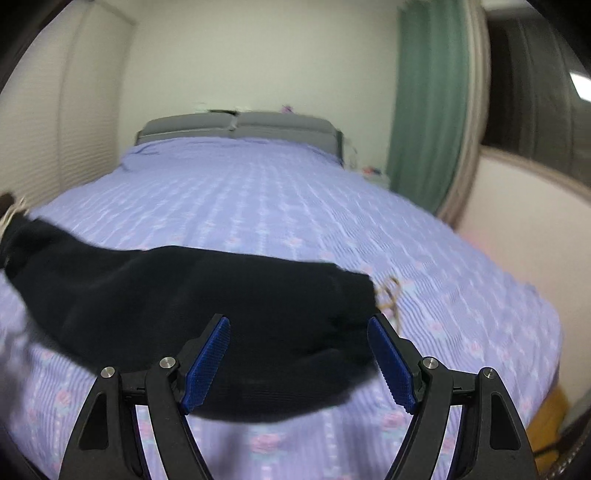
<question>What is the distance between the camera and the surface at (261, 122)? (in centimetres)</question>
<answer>174.0 cm</answer>
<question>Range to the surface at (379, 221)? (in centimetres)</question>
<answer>52.6 cm</answer>
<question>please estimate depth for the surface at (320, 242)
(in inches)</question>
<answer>15.2 in</answer>
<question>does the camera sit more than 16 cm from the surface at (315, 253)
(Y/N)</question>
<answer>Y</answer>
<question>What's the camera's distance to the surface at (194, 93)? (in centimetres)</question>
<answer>166.7 cm</answer>
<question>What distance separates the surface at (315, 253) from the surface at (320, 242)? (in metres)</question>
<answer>0.040 m</answer>
